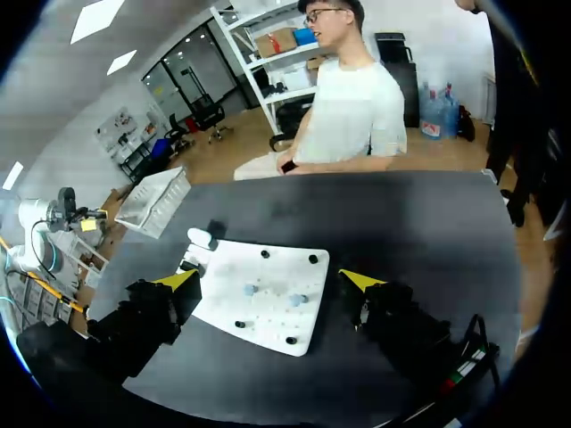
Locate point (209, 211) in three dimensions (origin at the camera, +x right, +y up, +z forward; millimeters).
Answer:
(-167, -10, 460)

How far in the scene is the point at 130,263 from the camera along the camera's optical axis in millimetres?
458

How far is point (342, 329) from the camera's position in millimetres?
191

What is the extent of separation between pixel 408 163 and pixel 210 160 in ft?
8.128

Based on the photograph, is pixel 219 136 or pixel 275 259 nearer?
pixel 275 259

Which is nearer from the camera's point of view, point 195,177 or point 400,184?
point 400,184

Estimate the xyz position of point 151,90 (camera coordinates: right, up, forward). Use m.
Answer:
(-3.328, 3.163, 3.516)

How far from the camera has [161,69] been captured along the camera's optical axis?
10.163 feet

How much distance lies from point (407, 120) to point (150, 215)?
2.212m

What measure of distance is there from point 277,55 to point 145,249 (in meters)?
1.697

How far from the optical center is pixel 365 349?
0.161m

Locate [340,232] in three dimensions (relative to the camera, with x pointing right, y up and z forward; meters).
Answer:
(0.103, -0.039, 0.287)

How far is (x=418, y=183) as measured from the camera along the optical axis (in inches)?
10.93

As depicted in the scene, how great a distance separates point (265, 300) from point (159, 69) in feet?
17.817

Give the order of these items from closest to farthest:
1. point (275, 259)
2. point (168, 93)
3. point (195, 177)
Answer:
1. point (275, 259)
2. point (195, 177)
3. point (168, 93)

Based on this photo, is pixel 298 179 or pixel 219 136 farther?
pixel 219 136

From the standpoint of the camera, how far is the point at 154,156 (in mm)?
3505

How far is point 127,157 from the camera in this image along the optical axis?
3104mm

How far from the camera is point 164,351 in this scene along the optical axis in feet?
0.773

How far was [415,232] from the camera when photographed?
229 mm

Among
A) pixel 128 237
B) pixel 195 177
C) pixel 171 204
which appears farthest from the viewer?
pixel 195 177

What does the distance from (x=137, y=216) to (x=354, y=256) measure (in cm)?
80.0

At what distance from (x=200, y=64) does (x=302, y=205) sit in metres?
4.728
